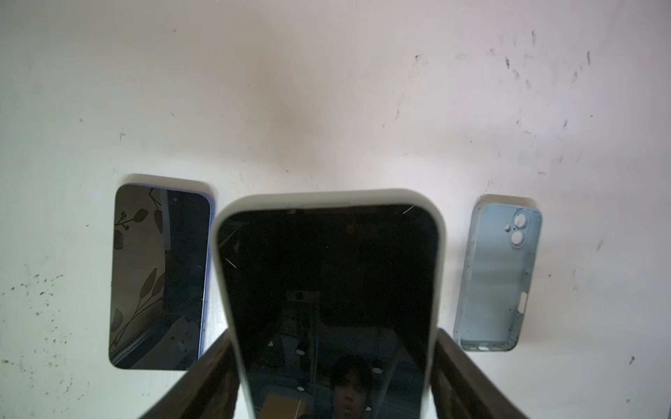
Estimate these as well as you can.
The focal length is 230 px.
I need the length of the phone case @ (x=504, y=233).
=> roughly 152 mm
